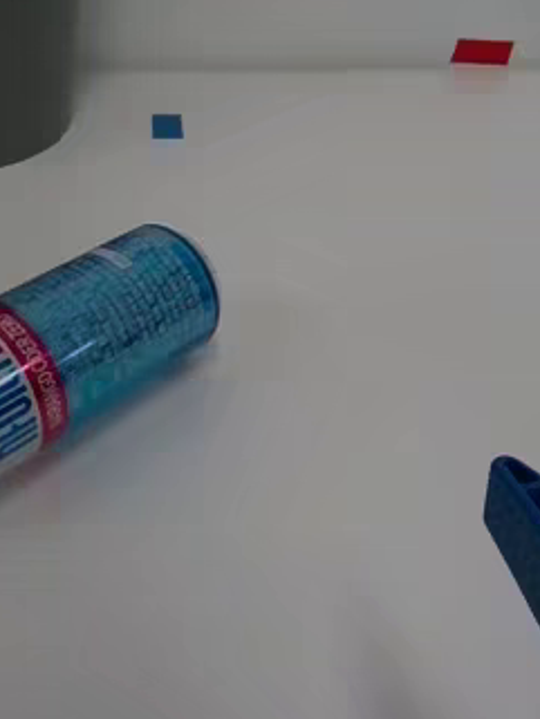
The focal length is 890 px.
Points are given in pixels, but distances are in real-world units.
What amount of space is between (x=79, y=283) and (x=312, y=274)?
145 mm

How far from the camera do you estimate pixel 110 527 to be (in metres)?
0.284

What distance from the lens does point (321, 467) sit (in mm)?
315

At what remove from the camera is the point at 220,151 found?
0.515 meters

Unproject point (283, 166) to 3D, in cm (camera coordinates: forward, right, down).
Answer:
(50.4, 0.8, -11.1)

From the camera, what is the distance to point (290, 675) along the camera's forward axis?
0.252 m

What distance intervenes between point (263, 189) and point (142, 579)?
0.866ft

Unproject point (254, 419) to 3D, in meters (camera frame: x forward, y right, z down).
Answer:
(0.331, -0.006, 0.021)

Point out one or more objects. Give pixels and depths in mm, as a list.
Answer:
- light-blue drink can (34, 372): 272 mm

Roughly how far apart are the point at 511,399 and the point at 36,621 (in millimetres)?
196

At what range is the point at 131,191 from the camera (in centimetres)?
46.7

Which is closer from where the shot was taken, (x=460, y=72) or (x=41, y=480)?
(x=41, y=480)

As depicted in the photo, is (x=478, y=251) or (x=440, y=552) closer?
(x=440, y=552)

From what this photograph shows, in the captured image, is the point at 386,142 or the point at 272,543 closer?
the point at 272,543

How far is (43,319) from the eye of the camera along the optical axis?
0.924 ft

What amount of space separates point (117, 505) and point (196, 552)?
0.102ft

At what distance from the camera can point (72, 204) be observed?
17.62 inches

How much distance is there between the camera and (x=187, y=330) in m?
0.321
